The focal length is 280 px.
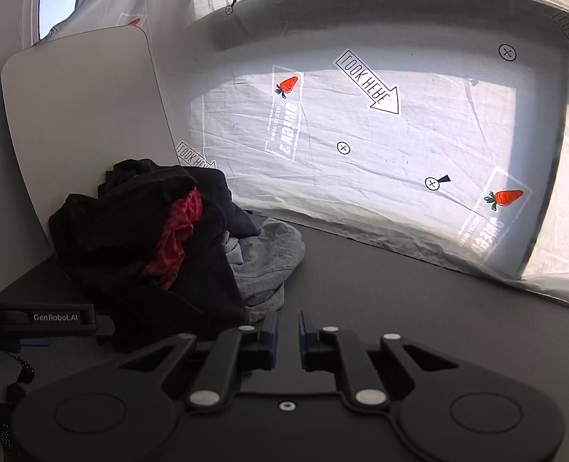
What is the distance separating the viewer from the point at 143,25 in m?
0.514

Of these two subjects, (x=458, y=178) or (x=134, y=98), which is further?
(x=134, y=98)

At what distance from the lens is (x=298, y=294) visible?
477mm

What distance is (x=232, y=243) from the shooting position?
48.1 centimetres

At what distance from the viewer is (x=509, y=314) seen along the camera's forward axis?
0.358m

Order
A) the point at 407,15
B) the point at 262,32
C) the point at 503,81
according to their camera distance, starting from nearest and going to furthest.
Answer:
the point at 503,81, the point at 407,15, the point at 262,32

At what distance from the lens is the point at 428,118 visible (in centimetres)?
40.4

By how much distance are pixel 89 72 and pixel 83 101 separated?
2.85 inches

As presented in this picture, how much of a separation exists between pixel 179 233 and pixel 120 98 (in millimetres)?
396

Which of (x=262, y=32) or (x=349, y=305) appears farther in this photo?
(x=262, y=32)

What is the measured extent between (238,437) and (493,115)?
1.600 ft

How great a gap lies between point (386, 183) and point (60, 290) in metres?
0.799

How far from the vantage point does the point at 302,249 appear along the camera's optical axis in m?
0.531

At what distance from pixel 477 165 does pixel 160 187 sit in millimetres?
531

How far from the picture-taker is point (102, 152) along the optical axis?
0.516 m

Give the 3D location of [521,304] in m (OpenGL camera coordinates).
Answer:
(0.426, -0.124, -0.367)

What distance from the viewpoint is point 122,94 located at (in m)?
0.527

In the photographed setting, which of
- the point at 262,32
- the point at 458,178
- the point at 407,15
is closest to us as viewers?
the point at 407,15

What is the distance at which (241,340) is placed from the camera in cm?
8.9

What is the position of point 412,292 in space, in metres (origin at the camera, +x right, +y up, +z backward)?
(0.221, -0.104, -0.447)

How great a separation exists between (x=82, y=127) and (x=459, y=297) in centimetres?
80.7

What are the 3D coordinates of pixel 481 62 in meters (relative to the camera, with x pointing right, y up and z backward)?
(0.292, 0.260, -0.294)

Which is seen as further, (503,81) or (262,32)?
(262,32)
